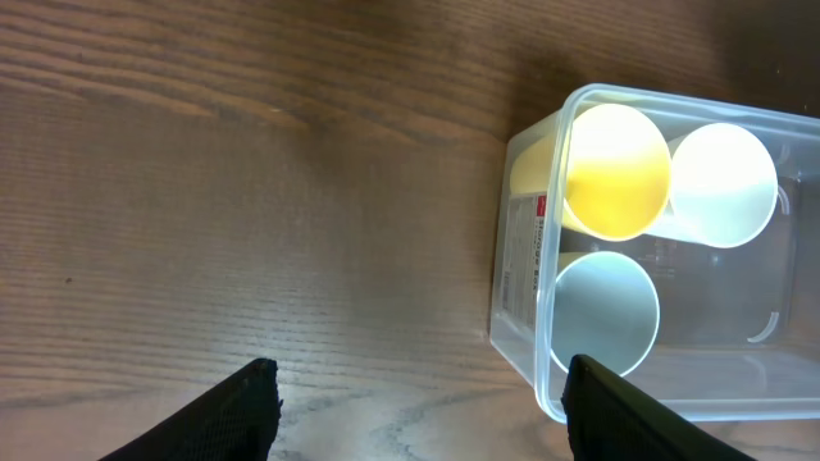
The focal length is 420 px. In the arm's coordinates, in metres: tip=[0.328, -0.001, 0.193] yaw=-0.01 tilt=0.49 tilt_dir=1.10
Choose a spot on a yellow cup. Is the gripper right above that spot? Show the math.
Yellow cup: at (619, 164)
Where the gripper would land: (348, 280)
Gap right in the image ≈ 0.165 m
Gap up in the image ≈ 0.079 m
Image right, in the arm's axes = (cos(yaw), sin(yaw)) = (cos(-0.01), sin(-0.01)) = (1.000, -0.010)
Image up, in the arm's axes = (-sin(yaw), cos(yaw)) = (0.010, 1.000)
Move = gap right × image right + gap up × image up = 0.165 × (1.000, -0.010) + 0.079 × (0.010, 1.000) = (0.166, 0.077) m
Goal = tip + move = (0.328, -0.001) + (0.166, 0.077) = (0.494, 0.076) m
Length of the move = √(0.166² + 0.077²) = 0.183 m
Lined up (within 0.02 m)? 0.183 ≥ 0.02, so no
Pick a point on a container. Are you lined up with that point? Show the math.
Container: at (730, 366)
Where the gripper would land: (348, 280)
Gap right in the image ≈ 0.333 m
Gap up in the image ≈ -0.083 m
Image right, in the arm's axes = (cos(yaw), sin(yaw)) = (cos(-0.01), sin(-0.01)) = (1.000, -0.010)
Image up, in the arm's axes = (-sin(yaw), cos(yaw)) = (0.010, 1.000)
Move = gap right × image right + gap up × image up = 0.333 × (1.000, -0.010) + (-0.083) × (0.010, 1.000) = (0.332, -0.086) m
Goal = tip + move = (0.328, -0.001) + (0.332, -0.086) = (0.660, -0.087) m
Length of the move = √(0.332² + (-0.086)²) = 0.343 m
Lined up (within 0.02 m)? 0.343 ≥ 0.02, so no
